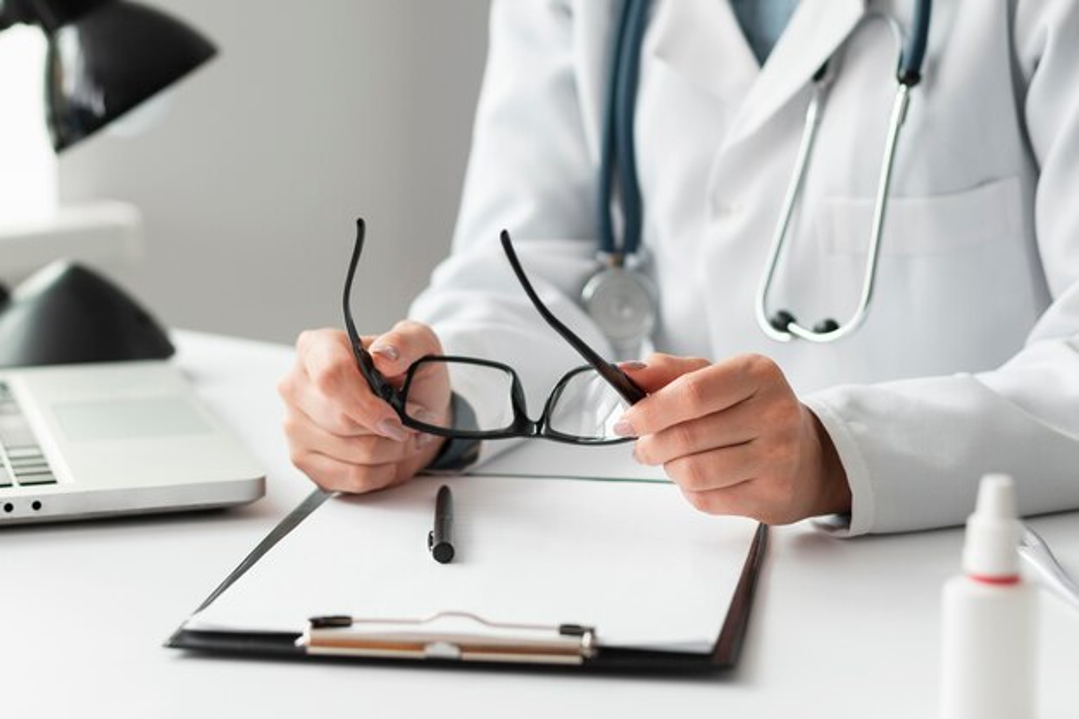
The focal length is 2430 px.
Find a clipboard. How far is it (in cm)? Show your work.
Position in the image: (471, 630)
Opposite edges: (181, 625), (745, 635)
Size in pixels = sqrt((745 - 181)^2 + (635 - 625)^2) = 564 px
True size: about 22.8 cm
Depth = focal length * true size / size in pixels = 2430 * 22.8 / 564 = 98.2 cm
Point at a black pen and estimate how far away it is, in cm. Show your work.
Position in the image: (442, 528)
Opposite edges: (440, 562), (445, 485)
Size in pixels = sqrt((445 - 440)^2 + (562 - 485)^2) = 77 px
True size: about 3.5 cm
Depth = focal length * true size / size in pixels = 2430 * 3.5 / 77 = 110.5 cm
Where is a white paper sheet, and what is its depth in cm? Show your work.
Position in the image: (507, 559)
Opposite edges: (187, 626), (745, 554)
Size in pixels = sqrt((745 - 187)^2 + (626 - 554)^2) = 563 px
True size: about 24.8 cm
Depth = focal length * true size / size in pixels = 2430 * 24.8 / 563 = 107.0 cm
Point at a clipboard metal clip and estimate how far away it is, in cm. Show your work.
Position in the image: (449, 640)
Opposite edges: (300, 637), (593, 643)
Size in pixels = sqrt((593 - 300)^2 + (643 - 637)^2) = 293 px
True size: about 11.8 cm
Depth = focal length * true size / size in pixels = 2430 * 11.8 / 293 = 97.9 cm
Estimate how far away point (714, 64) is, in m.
1.419
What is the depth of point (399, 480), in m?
1.219
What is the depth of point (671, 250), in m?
1.480
